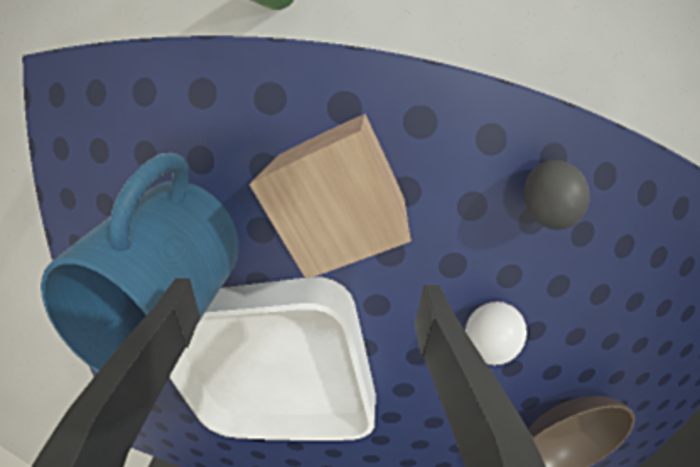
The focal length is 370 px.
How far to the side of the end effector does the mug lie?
79mm to the left
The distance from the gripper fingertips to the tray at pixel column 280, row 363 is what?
179mm
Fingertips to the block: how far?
52mm
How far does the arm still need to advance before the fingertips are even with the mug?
22mm
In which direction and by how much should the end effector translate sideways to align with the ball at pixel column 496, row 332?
113mm to the right
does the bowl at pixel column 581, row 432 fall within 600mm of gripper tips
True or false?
True
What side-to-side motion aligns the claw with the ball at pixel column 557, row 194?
125mm to the right
